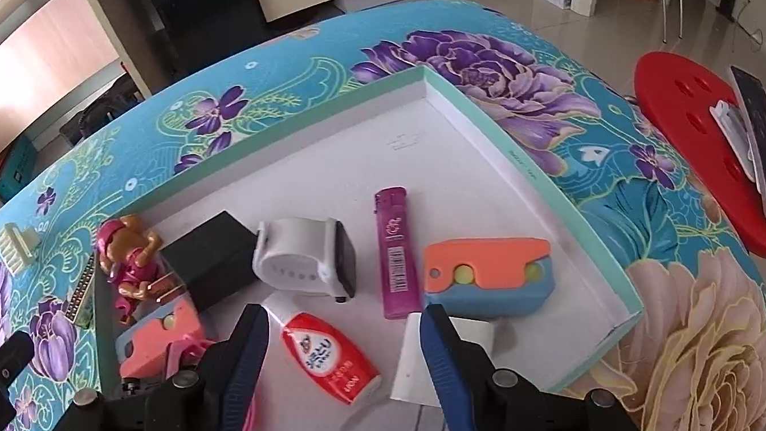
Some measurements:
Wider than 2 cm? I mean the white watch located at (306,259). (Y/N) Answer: Y.
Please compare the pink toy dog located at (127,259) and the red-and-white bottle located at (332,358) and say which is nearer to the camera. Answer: red-and-white bottle
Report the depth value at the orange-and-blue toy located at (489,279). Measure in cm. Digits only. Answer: 16.1
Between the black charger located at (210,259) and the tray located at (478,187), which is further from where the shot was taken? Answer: tray
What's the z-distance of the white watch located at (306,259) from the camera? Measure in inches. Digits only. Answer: 6.1
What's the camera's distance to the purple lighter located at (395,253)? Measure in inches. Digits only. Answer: 7.5
